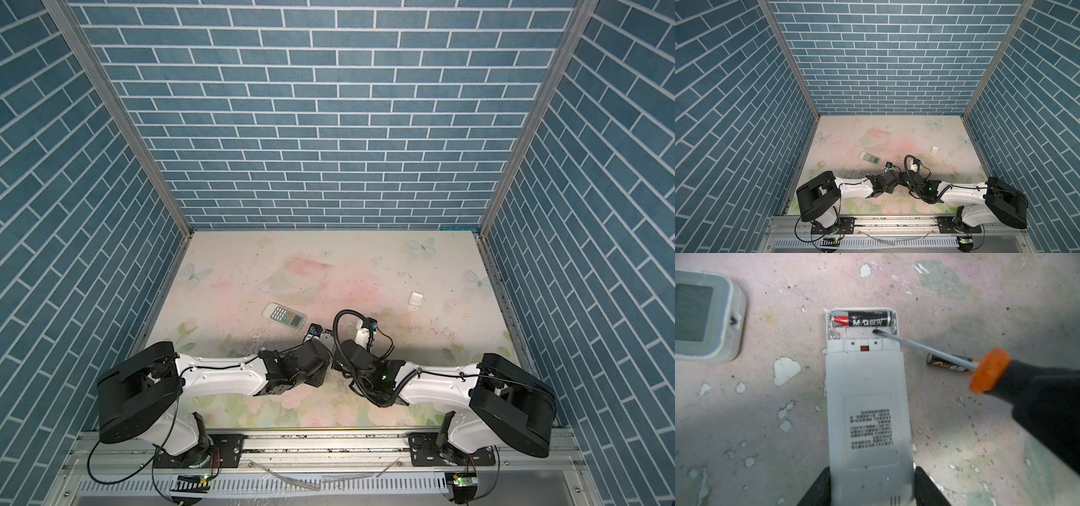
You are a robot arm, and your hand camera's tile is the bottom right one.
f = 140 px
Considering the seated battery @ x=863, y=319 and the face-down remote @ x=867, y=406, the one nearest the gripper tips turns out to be the face-down remote.
